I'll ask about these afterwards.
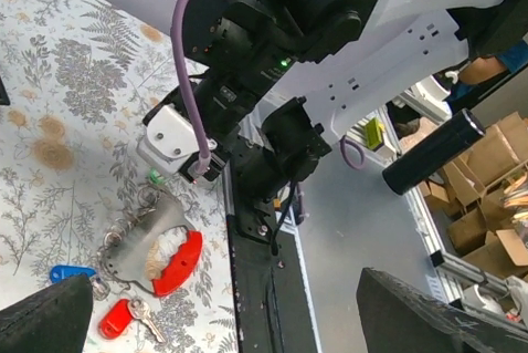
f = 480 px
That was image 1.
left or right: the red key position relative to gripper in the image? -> Left
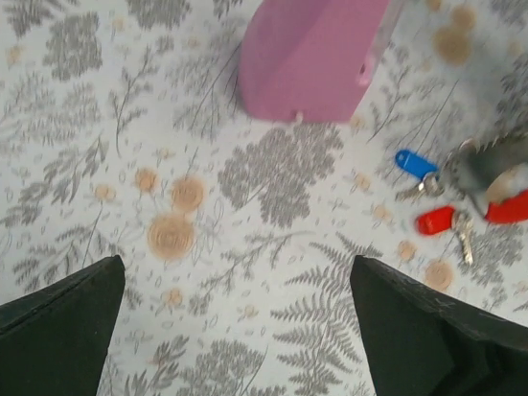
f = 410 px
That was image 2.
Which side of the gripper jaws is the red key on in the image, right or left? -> Right
